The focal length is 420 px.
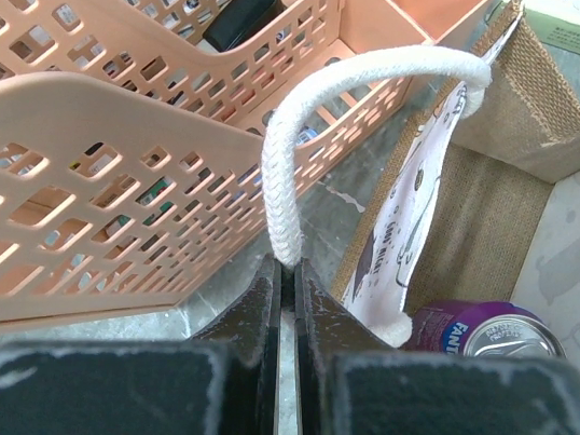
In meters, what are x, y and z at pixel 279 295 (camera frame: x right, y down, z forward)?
(-0.003, 0.023, 0.128)

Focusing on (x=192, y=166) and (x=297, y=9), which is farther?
(x=297, y=9)

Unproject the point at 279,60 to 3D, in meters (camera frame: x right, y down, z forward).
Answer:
(-0.008, -0.120, 0.323)

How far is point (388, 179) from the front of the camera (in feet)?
1.116

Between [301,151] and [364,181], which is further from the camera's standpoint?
[364,181]

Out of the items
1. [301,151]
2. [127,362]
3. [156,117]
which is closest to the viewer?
[127,362]

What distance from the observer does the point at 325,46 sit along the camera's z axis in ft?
1.171

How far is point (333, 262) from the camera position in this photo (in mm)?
336

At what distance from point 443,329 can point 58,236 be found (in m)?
0.199

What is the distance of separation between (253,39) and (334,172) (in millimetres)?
123

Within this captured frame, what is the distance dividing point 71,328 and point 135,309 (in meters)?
0.122

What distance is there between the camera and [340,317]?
106 mm

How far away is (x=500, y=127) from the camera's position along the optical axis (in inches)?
10.20

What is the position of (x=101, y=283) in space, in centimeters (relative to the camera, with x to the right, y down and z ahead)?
(-8.6, 3.0, 19.4)

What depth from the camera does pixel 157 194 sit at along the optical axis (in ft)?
0.549

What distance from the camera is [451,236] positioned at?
33.3 centimetres

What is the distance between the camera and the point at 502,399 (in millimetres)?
32

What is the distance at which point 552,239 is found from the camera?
30.1 centimetres

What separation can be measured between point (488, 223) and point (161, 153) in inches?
10.86

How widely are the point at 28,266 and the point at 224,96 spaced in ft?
0.666

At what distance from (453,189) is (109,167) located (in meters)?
0.284

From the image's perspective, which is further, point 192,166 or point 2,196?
point 192,166

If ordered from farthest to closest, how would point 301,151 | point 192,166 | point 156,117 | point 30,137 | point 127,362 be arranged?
point 301,151
point 192,166
point 156,117
point 30,137
point 127,362
